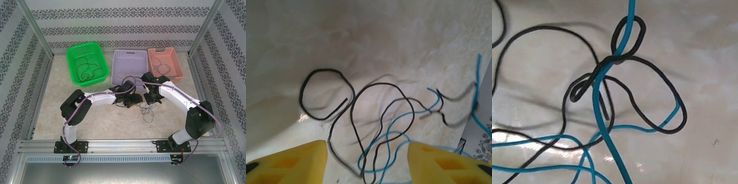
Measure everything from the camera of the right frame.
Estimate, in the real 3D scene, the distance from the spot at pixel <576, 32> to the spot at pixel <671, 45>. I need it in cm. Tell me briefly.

That's roughly 5.0 cm.

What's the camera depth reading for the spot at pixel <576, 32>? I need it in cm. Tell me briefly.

Around 16.4 cm.

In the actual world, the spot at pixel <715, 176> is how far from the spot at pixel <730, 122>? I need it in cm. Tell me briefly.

3.8 cm or so.

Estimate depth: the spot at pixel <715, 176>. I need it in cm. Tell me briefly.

19.5 cm.

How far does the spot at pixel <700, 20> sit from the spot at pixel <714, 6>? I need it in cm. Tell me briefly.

roughly 1.0 cm

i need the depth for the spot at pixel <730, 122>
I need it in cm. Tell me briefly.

Estimated at 18.4 cm.

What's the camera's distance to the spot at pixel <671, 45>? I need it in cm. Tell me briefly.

Roughly 16.9 cm from the viewpoint.

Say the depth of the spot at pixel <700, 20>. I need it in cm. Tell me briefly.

16.6 cm, roughly.

